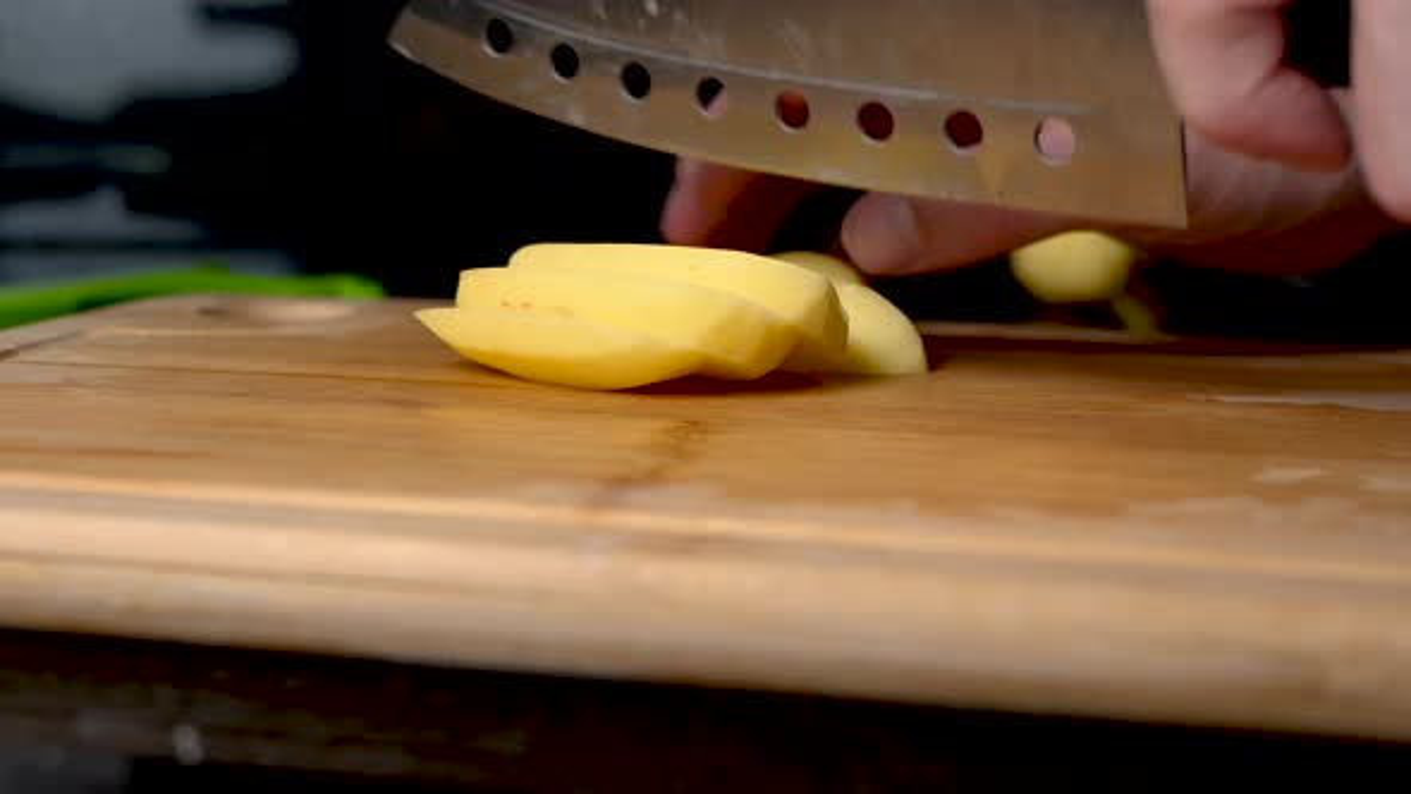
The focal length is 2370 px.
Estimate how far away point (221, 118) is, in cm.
71.4
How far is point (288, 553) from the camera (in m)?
0.39
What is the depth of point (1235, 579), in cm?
38.0
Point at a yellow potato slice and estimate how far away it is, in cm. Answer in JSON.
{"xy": [713, 273], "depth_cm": 48.4}
